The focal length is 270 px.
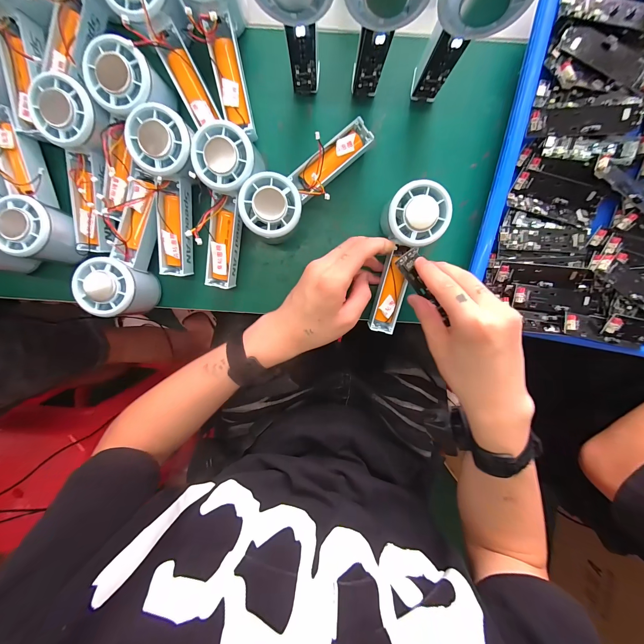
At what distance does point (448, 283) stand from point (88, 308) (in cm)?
33.4

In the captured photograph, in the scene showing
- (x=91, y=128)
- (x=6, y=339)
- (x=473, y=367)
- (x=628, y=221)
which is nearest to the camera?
(x=473, y=367)

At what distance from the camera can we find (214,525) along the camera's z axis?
0.277 m

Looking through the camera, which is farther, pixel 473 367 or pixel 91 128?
pixel 91 128

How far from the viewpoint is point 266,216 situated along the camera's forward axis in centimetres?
25.2

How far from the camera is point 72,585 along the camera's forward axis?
18.2 cm

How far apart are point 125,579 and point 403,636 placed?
20.2cm

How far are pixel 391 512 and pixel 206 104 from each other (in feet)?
1.615

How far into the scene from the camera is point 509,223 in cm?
28.0

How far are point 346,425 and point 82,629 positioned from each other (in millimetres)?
270

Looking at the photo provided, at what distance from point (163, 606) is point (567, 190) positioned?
0.490m

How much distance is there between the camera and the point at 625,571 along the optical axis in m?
0.901

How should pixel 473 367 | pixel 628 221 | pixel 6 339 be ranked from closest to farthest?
pixel 473 367, pixel 628 221, pixel 6 339

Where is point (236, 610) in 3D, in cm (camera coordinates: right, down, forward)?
(-6.1, 20.6, 19.6)

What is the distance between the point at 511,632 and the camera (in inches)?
8.59

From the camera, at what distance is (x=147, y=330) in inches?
27.62

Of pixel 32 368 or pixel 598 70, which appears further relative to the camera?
pixel 32 368

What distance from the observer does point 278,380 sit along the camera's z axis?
1.044 ft

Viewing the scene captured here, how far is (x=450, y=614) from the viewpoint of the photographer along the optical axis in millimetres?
203

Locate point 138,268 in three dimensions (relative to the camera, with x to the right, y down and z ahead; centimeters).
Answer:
(-19.3, -5.7, 28.9)

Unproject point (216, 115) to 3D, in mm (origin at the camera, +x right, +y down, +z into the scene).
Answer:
(-104, -203, 270)

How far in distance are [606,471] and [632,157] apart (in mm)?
333

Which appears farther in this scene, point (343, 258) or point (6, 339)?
point (6, 339)
